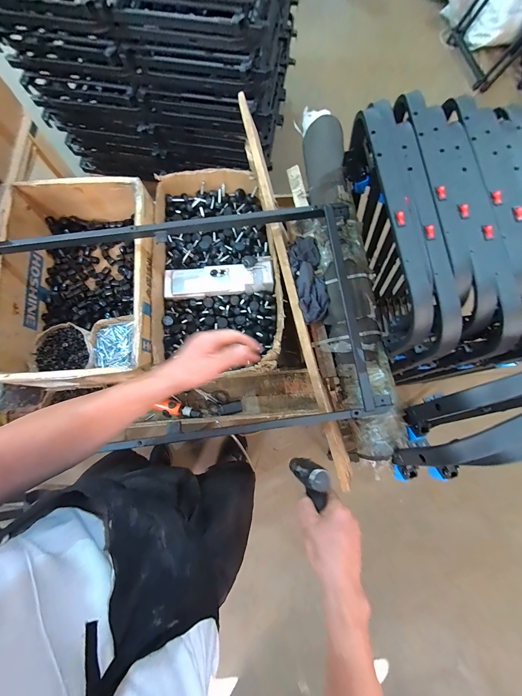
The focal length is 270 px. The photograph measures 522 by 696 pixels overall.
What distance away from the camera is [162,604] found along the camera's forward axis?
10.53 inches

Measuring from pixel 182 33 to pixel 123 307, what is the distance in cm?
94.0

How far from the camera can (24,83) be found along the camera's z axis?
112.0 cm

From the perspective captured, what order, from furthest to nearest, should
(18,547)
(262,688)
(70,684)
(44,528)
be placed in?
(262,688) > (44,528) > (18,547) > (70,684)

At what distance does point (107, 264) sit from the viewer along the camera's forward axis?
839mm

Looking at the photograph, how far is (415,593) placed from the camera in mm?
1335

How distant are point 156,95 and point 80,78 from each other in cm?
33.3

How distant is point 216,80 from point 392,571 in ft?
7.901

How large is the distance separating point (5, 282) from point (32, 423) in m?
0.533

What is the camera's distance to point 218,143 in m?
1.214

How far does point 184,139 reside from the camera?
1.224 meters

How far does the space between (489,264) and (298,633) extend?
5.930ft

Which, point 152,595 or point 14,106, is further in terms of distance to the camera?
point 14,106

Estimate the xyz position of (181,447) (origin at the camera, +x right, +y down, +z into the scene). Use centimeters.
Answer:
(-40.7, 50.8, 137.9)

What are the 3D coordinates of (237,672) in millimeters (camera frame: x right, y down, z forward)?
(-100, 1394, 1161)

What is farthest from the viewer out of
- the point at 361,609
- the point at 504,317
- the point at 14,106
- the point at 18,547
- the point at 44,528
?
the point at 14,106

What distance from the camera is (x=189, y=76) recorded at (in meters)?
1.023

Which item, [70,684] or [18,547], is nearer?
[70,684]

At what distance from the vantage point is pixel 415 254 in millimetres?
444

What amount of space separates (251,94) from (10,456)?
4.453 feet

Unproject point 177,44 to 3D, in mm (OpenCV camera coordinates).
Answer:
(-288, -1047, 932)

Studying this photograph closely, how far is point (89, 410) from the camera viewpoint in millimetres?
384

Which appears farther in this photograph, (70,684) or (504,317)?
(504,317)
